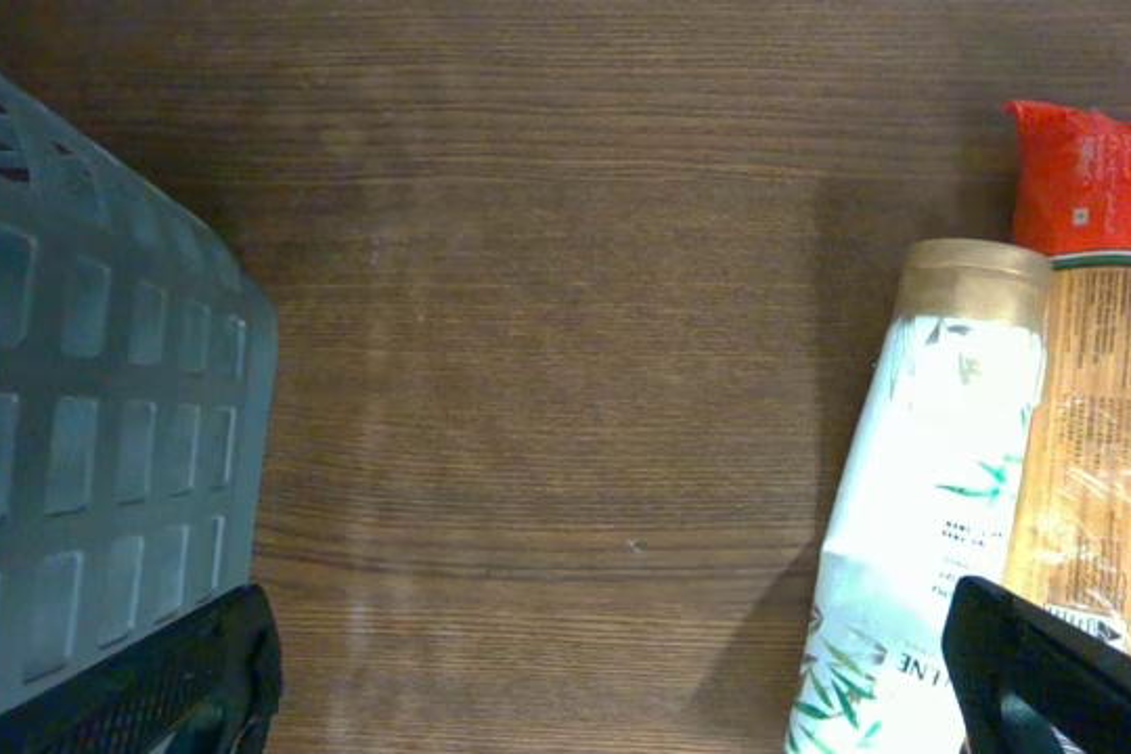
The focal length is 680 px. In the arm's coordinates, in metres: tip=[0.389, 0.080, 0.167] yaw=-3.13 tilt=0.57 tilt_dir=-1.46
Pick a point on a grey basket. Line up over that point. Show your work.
Grey basket: pixel (114, 342)
Spot straight below the gripper: (642, 515)
Gap right in the picture ≈ -0.131 m
Gap up in the picture ≈ 0.051 m
Picture right, in the arm's axes = (cos(yaw), sin(yaw)) = (cos(-3.13), sin(-3.13)) = (-1.000, -0.012)
Picture up, in the arm's axes = (-sin(yaw), cos(yaw)) = (0.012, -1.000)
Move = gap right × picture right + gap up × picture up = -0.131 × (-1.000, -0.012) + 0.051 × (0.012, -1.000) = (0.132, -0.049) m
Target = tip + move = (0.389, 0.080) + (0.132, -0.049) = (0.521, 0.031) m
Distance to move = √(0.132² + (-0.049)²) = 0.141 m
Lined up to begin with (within 0.02 m)? 0.141 ≥ 0.02, so no
